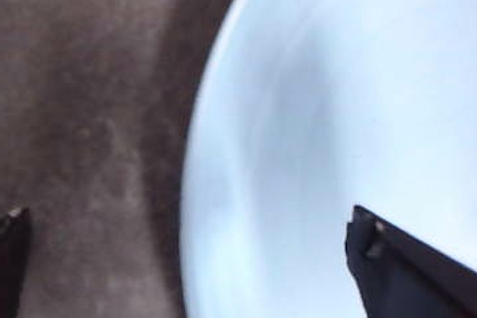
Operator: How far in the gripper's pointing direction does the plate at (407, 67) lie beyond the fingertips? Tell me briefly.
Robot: 1.9 inches from the fingertips.
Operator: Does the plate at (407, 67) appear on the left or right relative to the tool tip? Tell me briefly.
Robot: Looks like right.
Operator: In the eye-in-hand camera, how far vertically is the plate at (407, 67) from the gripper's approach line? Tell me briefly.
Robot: 0.9 inches up.
